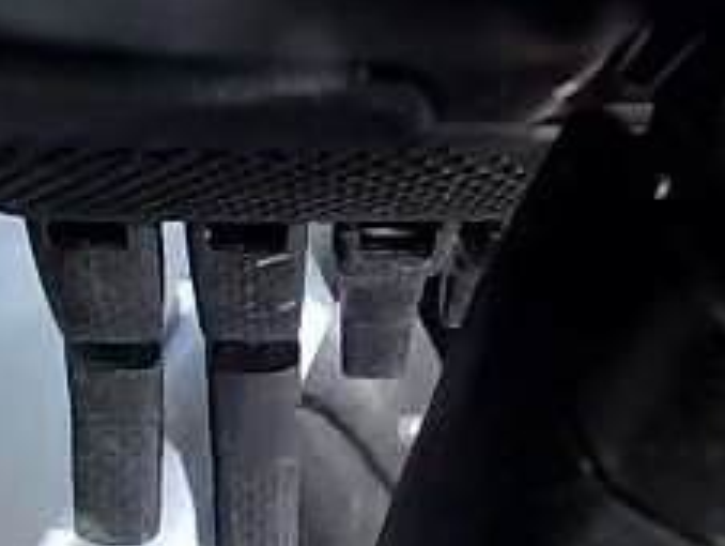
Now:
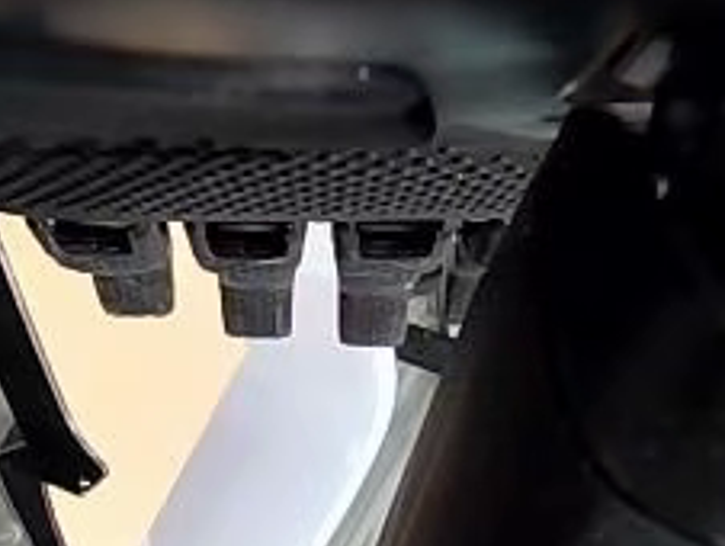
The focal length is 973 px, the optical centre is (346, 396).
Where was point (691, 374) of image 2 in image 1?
on the gripper
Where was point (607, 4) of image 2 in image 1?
on the gripper
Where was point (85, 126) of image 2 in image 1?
on the gripper
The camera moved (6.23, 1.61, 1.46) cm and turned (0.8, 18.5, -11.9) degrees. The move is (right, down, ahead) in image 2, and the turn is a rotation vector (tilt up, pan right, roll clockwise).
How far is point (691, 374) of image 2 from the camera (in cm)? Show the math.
Match in image 1: it moves with the camera, so can't triangulate
Estimated depth ≈ 5.7 cm
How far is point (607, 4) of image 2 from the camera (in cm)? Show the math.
Match in image 1: it moves with the camera, so can't triangulate
Estimated depth ≈ 5.3 cm
